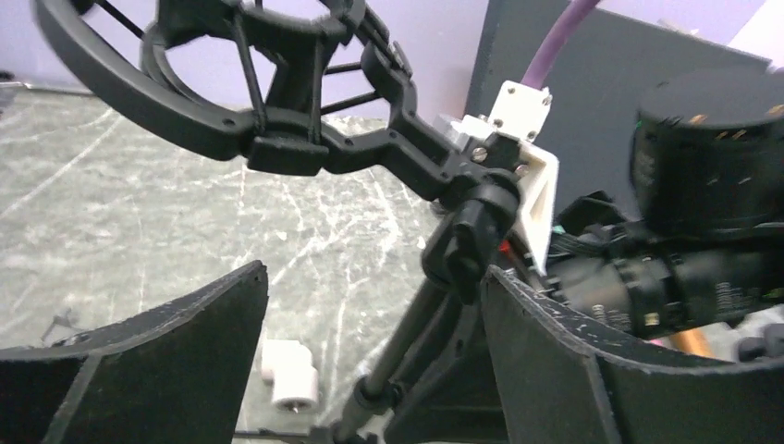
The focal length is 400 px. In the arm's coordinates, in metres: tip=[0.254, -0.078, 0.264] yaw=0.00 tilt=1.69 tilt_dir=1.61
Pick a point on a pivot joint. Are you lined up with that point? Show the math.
Pivot joint: pixel (467, 240)
Spot straight below the gripper: (374, 271)
Error right in the picture ≈ 0.017 m
Error up in the picture ≈ -0.018 m (measured parallel to the ground, though from here the point appears above the landing spot)
Picture right, in the arm's axes = (cos(yaw), sin(yaw)) = (cos(0.00), sin(0.00)) = (1.000, 0.000)
Picture up, in the arm's axes = (-sin(yaw), cos(yaw)) = (0.000, 1.000)
Move = error right × picture right + error up × picture up = 0.017 × (1.000, 0.000) + (-0.018) × (0.000, 1.000) = (0.017, -0.018) m
New position = tip + move = (0.254, -0.078) + (0.017, -0.018) = (0.271, -0.096) m
Length of the move = √(0.017² + (-0.018)²) = 0.025 m
Lined up (within 0.02 m)? 0.025 ≥ 0.02, so no
